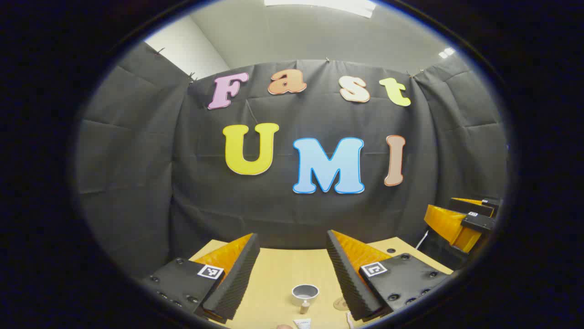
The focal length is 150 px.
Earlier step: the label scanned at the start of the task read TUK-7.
The wooden desktop at column 283, row 270 to the spot at pixel column 232, row 115, how far? [mm] Just the number.
808

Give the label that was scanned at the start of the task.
The label scanned at the start was TUK-7.

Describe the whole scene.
A round, wide-angle view looks past two gripper fingers toward a light wooden table with a small cup on it. Behind the table hangs a dark curtain with large colourful letters spelling "Fast UMI". Another orange and black device is partly visible at the right.

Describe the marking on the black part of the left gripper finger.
It has a square black-and-white tag that looks like a fiducial marker.

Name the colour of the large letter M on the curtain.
Light blue

